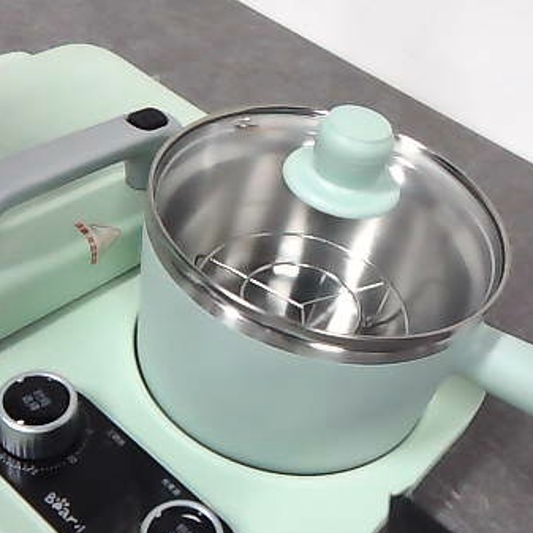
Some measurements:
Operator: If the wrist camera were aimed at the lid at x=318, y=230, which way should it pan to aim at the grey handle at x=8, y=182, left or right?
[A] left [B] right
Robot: A
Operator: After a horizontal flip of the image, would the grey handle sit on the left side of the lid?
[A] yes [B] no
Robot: B
